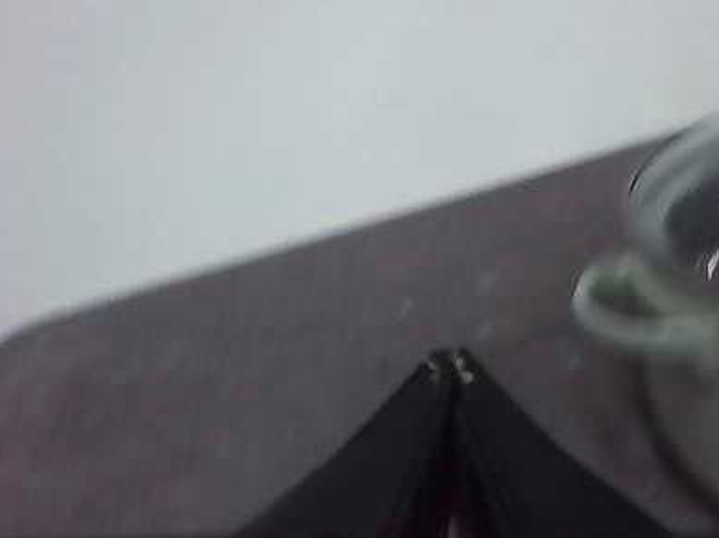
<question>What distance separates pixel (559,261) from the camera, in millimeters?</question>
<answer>about 655 millimeters</answer>
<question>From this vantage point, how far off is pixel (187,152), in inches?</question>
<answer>about 30.8 inches</answer>
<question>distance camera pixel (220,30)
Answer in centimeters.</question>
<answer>about 74.2 centimeters</answer>
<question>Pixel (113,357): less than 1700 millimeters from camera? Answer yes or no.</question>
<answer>yes</answer>
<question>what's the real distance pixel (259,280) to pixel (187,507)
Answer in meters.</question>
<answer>about 0.293 meters</answer>
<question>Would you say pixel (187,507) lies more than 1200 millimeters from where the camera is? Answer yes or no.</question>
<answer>no</answer>
